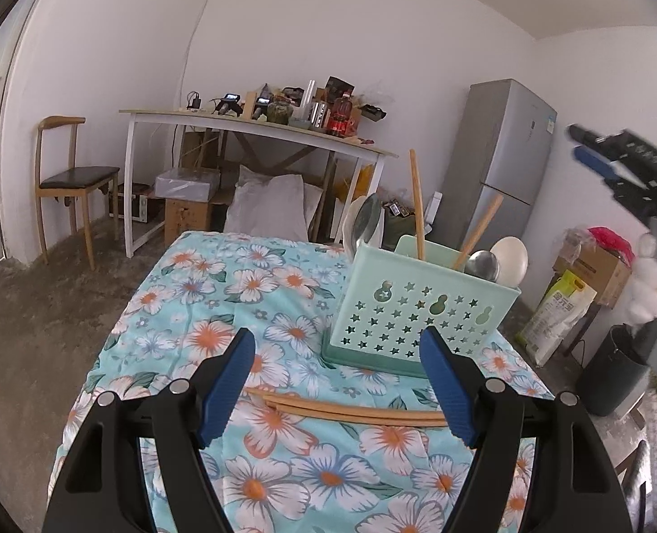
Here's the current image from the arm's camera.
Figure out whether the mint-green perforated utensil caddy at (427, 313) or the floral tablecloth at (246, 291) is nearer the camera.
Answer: That's the mint-green perforated utensil caddy.
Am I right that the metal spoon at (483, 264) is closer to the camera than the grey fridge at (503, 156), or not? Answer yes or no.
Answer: yes
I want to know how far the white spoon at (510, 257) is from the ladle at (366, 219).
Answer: That's roughly 15.2 centimetres.
